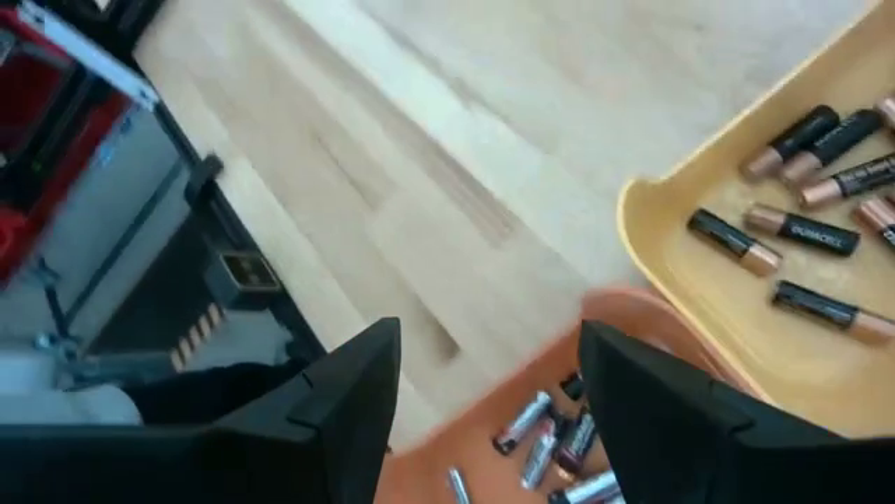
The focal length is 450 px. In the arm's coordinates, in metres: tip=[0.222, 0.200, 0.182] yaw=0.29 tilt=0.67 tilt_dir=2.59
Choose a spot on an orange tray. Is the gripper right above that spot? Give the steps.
Orange tray: at (629, 308)
Where the gripper would land: (613, 318)
Offset right in the image: about 0.016 m
Offset up in the image: about 0.006 m
Image right, in the arm's axes = (cos(yaw), sin(yaw)) = (cos(0.29), sin(0.29)) = (0.958, 0.286)
Image up, in the arm's axes = (-sin(yaw), cos(yaw)) = (-0.286, 0.958)
Move = offset right * image right + offset up * image up = 0.016 * (0.958, 0.286) + 0.006 * (-0.286, 0.958) = (0.014, 0.010) m
Goal = tip + move = (0.222, 0.200) + (0.014, 0.010) = (0.236, 0.210) m
Length of the move = sqrt(0.014^2 + 0.010^2) = 0.017 m
Lined up (within 0.02 m)? 0.017 < 0.02, so yes
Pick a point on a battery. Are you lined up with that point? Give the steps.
Battery: at (505, 441)
Where the gripper would land: (613, 318)
Offset right in the image: about -0.066 m
Offset up in the image: about -0.078 m
Image right, in the arm's axes = (cos(yaw), sin(yaw)) = (cos(0.29), sin(0.29)) = (0.958, 0.286)
Image up, in the arm's axes = (-sin(yaw), cos(yaw)) = (-0.286, 0.958)
Move = offset right * image right + offset up * image up = -0.066 * (0.958, 0.286) + (-0.078) * (-0.286, 0.958) = (-0.041, -0.094) m
Goal = tip + move = (0.222, 0.200) + (-0.041, -0.094) = (0.181, 0.106) m
Length of the move = sqrt((-0.041)^2 + (-0.094)^2) = 0.103 m
Lined up (within 0.02 m)? 0.103 >= 0.02, so no
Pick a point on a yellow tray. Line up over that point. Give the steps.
Yellow tray: at (821, 375)
Where the gripper would land: (613, 318)
Offset right in the image: about 0.100 m
Offset up in the image: about -0.028 m
Image right, in the arm's axes = (cos(yaw), sin(yaw)) = (cos(0.29), sin(0.29)) = (0.958, 0.286)
Image up, in the arm's axes = (-sin(yaw), cos(yaw)) = (-0.286, 0.958)
Move = offset right * image right + offset up * image up = 0.100 * (0.958, 0.286) + (-0.028) * (-0.286, 0.958) = (0.104, 0.002) m
Goal = tip + move = (0.222, 0.200) + (0.104, 0.002) = (0.326, 0.202) m
Length of the move = sqrt(0.104^2 + 0.002^2) = 0.104 m
Already lined up (within 0.02 m)? 0.104 >= 0.02, so no
